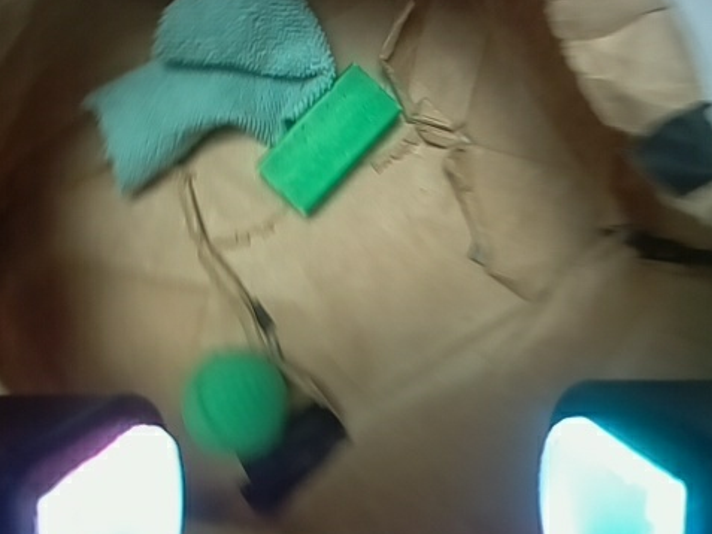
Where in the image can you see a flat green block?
(329,137)

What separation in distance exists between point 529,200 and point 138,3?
0.179 meters

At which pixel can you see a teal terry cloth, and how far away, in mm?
(214,57), 185 mm

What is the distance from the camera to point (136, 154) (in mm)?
192

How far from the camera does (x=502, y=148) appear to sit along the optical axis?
0.216 metres

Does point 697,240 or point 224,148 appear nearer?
point 697,240

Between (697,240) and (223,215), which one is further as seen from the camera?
(223,215)

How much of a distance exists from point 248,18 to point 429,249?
0.120 metres

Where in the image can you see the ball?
[233,403]

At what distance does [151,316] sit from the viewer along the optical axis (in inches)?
8.42

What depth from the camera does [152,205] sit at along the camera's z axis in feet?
0.693

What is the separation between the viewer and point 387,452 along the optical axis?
0.725 feet

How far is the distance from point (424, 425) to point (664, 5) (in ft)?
0.586

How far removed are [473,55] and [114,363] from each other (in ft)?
0.684

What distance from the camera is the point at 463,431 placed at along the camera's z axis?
22.1 cm

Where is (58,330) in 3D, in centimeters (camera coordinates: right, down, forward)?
(-13.1, 2.8, 21.2)

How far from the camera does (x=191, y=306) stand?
0.703 feet

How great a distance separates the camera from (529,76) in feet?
0.693

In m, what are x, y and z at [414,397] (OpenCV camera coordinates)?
(0.026, 0.058, 0.221)
